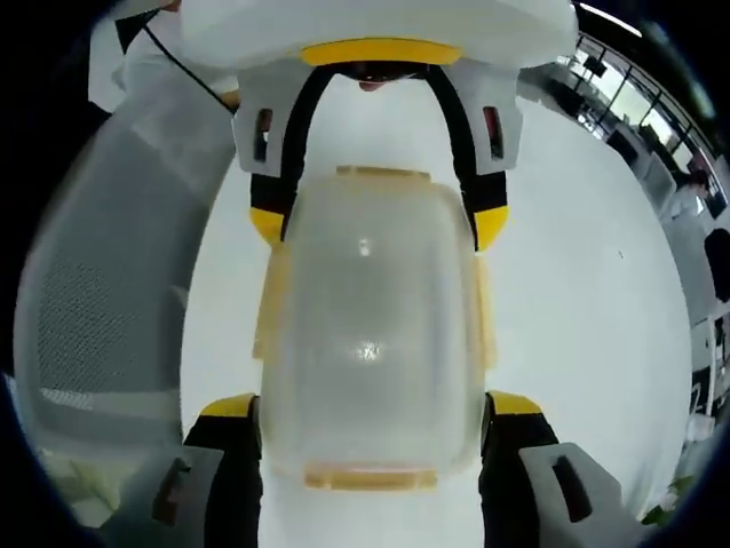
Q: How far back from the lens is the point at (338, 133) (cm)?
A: 27.8 centimetres
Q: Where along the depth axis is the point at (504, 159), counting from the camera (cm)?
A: 8.7 centimetres
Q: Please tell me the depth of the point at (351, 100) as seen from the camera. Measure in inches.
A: 12.7 inches
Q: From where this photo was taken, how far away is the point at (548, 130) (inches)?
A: 14.2 inches
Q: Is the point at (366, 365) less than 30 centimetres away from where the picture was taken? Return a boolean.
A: True
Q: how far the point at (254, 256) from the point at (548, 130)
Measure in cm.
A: 62.5 centimetres
